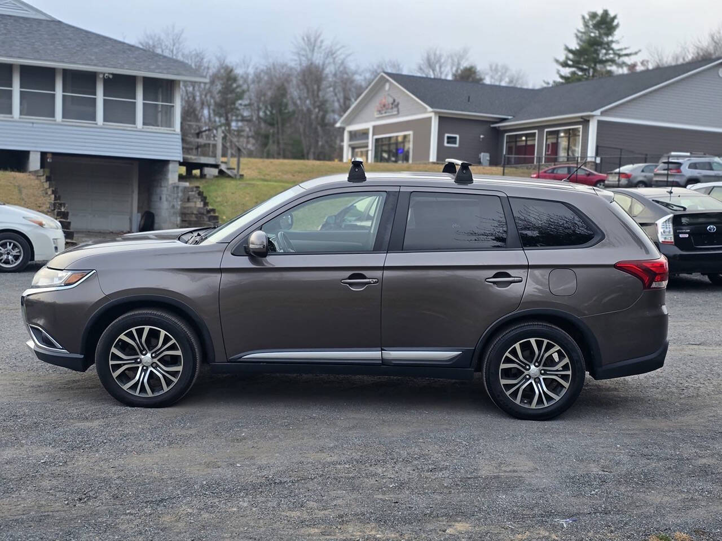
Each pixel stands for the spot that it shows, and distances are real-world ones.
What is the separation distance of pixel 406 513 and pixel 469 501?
0.39 metres

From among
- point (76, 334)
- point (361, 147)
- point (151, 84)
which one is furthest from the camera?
point (361, 147)

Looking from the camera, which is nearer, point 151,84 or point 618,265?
point 618,265

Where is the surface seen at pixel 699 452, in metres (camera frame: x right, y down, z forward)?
(2.28, 1.23, 5.07)

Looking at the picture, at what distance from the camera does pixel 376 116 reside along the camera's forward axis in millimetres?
49781

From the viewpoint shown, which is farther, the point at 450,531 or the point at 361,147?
the point at 361,147

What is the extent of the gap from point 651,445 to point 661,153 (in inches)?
1566

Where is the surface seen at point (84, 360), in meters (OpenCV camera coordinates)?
(-2.06, 0.68, 5.62)

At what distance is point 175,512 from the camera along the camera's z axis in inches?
156

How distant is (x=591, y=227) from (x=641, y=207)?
297 inches

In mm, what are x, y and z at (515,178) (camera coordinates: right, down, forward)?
(1267, -753, 6168)

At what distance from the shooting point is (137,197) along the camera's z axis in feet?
88.8

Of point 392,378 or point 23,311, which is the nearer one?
point 23,311

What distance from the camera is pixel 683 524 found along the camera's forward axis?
3982 mm

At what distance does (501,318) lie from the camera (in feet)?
18.3

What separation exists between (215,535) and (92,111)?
23.8 m

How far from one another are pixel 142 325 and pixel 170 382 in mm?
484

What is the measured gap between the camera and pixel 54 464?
14.9ft

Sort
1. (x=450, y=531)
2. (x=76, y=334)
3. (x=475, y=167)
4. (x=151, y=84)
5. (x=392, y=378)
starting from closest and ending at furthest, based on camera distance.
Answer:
(x=450, y=531)
(x=76, y=334)
(x=392, y=378)
(x=151, y=84)
(x=475, y=167)

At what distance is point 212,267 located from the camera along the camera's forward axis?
557 centimetres

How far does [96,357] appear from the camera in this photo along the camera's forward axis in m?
5.56

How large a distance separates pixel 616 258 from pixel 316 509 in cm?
301

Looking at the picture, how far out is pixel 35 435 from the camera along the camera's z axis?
5.00 meters
